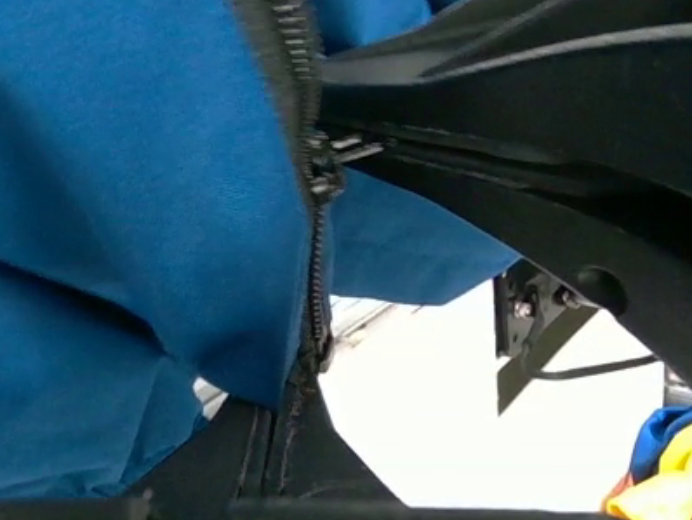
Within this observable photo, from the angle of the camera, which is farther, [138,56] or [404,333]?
[404,333]

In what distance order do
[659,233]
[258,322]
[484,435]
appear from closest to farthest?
[659,233], [258,322], [484,435]

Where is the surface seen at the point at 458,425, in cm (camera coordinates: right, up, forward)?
(7.4, -10.9, 44.8)

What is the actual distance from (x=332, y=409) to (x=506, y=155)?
26.1 cm

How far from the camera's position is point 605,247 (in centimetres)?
9.6

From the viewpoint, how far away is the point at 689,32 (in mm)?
75

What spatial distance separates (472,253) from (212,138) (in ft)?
0.35

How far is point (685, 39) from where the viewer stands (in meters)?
0.07

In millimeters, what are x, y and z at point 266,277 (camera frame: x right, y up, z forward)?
(-13, -3, 109)

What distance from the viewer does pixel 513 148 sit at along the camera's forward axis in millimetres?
103

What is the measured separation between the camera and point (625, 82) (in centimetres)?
8.2

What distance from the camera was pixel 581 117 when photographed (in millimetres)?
90

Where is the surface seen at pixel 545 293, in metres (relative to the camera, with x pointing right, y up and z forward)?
(0.142, -0.024, 0.498)

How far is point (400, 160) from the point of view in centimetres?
12.4

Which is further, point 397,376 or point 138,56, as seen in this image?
point 397,376

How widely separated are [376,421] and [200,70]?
1.013 ft

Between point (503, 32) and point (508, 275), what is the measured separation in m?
0.35

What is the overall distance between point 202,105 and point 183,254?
2.4 centimetres

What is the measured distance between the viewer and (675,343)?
0.300 feet

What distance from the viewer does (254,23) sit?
0.09 metres

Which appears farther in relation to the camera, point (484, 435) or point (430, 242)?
point (484, 435)

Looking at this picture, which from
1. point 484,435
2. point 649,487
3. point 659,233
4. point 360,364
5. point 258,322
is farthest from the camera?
point 649,487
